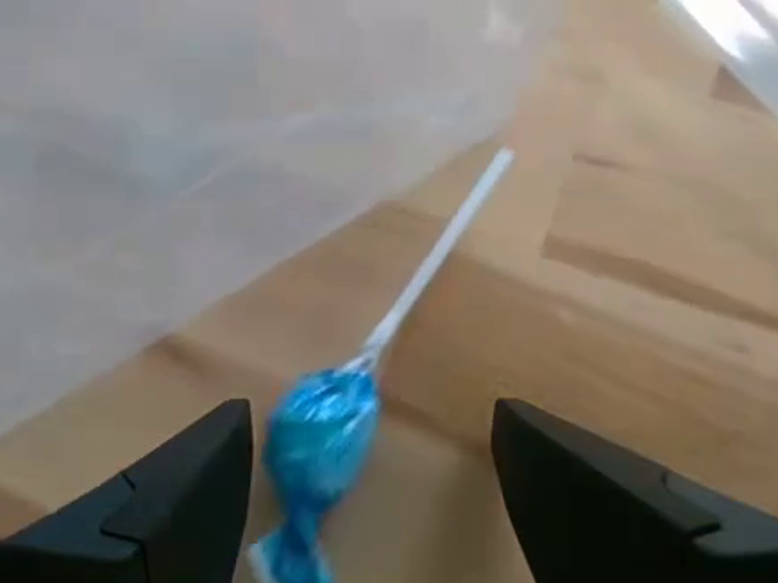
Scanning the photo from the right edge inward, does the thin white stick at (439, 251) show up earlier than the blue lollipop at (319, 446)? -> yes
If the thin white stick at (439, 251) and the blue lollipop at (319, 446) swapped places, which way would the thin white stick at (439, 251) have to move across the image, left or right? -> left
